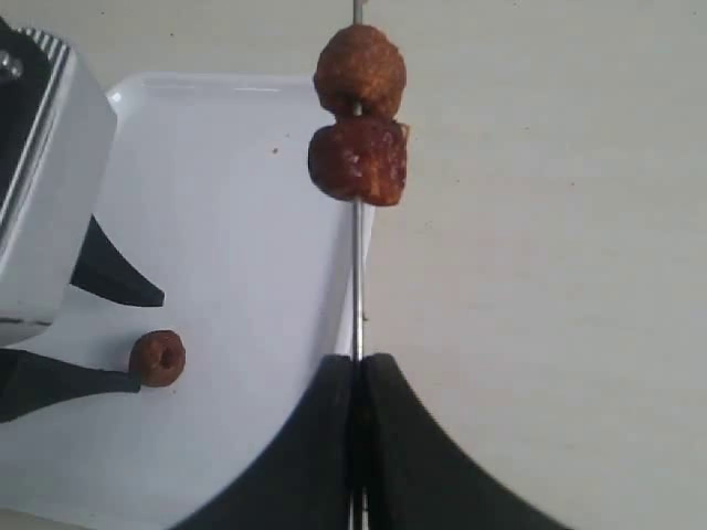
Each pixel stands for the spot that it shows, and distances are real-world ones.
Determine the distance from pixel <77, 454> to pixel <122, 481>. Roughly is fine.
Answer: Approximately 0.03 m.
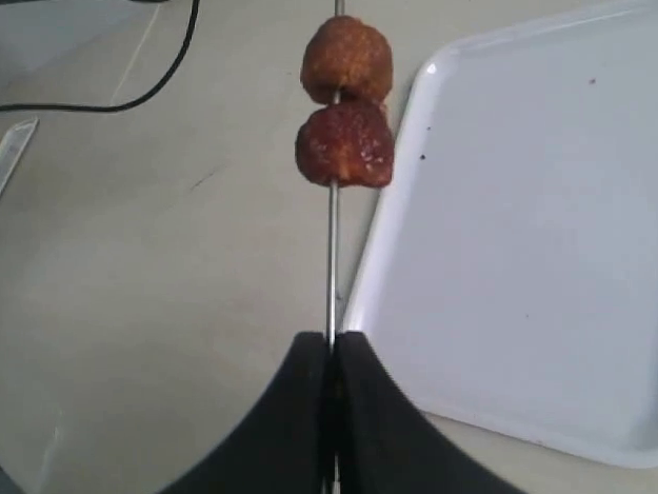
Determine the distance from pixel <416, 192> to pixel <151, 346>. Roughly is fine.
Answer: Approximately 0.29 m.
